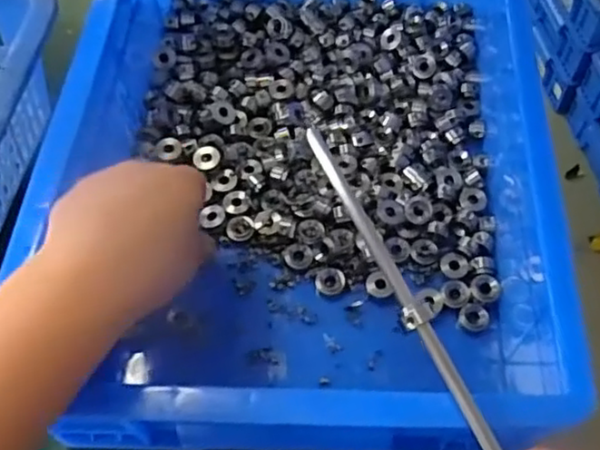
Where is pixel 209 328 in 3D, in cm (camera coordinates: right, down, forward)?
(-5.9, 6.9, 46.0)

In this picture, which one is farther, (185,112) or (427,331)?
(185,112)

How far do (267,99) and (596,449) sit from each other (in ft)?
3.574

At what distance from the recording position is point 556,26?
4.866 feet

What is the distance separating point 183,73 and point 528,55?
273mm

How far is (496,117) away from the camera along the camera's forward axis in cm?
51.6

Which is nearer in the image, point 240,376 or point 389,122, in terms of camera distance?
point 240,376

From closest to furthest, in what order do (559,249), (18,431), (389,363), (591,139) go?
(18,431), (559,249), (389,363), (591,139)

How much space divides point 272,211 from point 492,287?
16.4 cm

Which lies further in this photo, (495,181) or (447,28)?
(447,28)

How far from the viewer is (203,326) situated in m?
0.462

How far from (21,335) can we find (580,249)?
121.2 cm

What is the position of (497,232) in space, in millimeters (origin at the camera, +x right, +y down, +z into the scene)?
(140, 5, 460)

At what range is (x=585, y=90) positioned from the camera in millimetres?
1420

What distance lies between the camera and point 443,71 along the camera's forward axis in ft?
1.794

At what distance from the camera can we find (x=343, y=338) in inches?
17.57

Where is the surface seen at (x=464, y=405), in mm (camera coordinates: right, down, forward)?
(79, 85, 315)

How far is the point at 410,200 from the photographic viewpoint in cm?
47.5

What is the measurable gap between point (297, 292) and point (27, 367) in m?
0.193

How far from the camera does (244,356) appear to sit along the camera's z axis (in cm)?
44.9

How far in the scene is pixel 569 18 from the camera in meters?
1.428

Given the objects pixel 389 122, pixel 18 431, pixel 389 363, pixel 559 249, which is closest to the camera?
pixel 18 431

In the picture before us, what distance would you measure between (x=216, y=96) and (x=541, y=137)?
251mm
